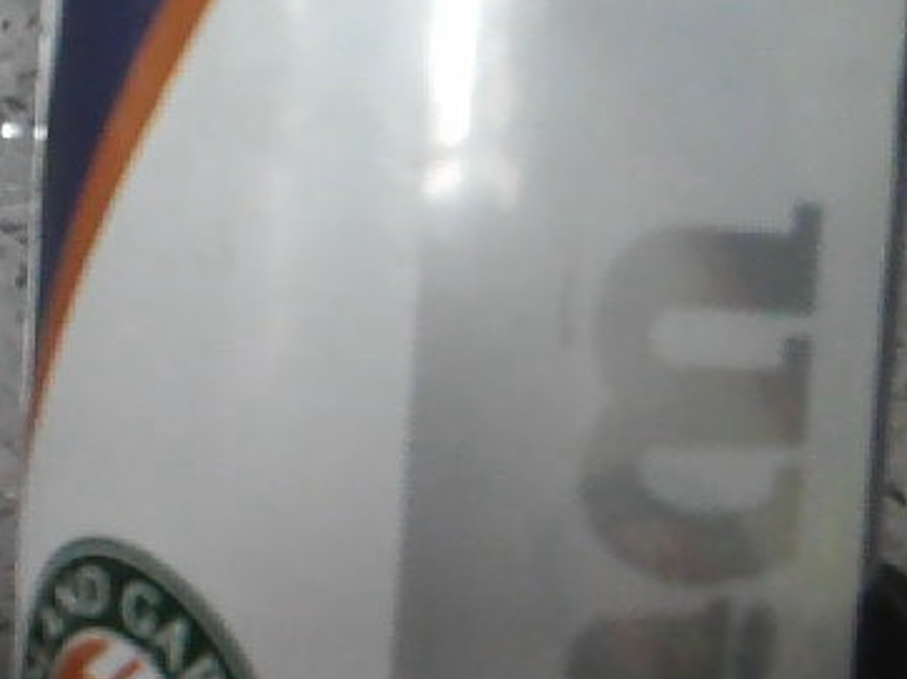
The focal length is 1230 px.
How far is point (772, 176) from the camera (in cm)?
7.7
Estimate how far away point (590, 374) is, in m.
0.07
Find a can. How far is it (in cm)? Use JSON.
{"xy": [464, 221], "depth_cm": 7.2}
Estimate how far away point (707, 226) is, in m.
0.07
